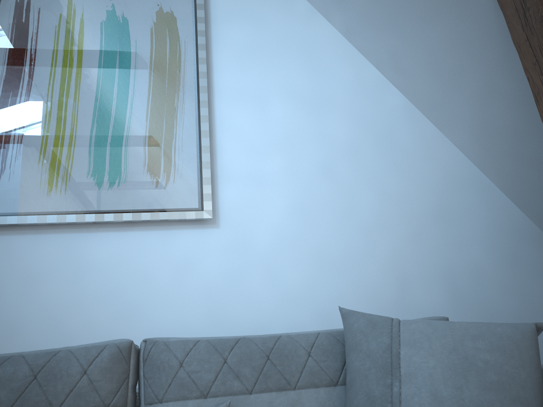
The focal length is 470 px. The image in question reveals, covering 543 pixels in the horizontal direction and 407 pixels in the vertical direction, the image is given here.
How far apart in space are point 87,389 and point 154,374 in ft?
0.55

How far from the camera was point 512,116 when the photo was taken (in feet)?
6.36

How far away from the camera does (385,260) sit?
2.09m

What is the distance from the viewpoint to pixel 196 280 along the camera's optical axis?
1.93 m

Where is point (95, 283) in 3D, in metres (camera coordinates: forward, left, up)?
(1.86, 0.70, -0.32)

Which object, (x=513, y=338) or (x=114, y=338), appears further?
(x=114, y=338)

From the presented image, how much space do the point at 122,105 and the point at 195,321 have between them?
0.98m

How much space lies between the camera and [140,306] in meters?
1.87

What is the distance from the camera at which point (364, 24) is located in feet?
7.24

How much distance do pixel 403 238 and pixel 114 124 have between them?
1.37m

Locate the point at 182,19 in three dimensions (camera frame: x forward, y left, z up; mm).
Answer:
(2200, 418, 862)

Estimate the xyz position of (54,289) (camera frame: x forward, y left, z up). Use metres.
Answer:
(1.83, 0.85, -0.33)

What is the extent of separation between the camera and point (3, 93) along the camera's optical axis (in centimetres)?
196

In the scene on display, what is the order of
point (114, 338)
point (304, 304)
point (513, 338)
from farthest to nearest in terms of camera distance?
point (304, 304) > point (114, 338) > point (513, 338)

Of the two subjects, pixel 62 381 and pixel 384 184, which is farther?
pixel 384 184

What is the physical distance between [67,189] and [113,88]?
492 mm

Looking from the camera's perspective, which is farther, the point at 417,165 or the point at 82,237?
the point at 417,165

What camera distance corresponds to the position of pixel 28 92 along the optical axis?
1.98 metres

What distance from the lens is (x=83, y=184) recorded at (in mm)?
1923

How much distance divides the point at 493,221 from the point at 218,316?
137 centimetres

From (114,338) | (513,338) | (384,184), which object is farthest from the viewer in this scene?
(384,184)

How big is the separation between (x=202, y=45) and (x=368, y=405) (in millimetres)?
1707

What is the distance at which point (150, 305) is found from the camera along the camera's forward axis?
6.15 ft
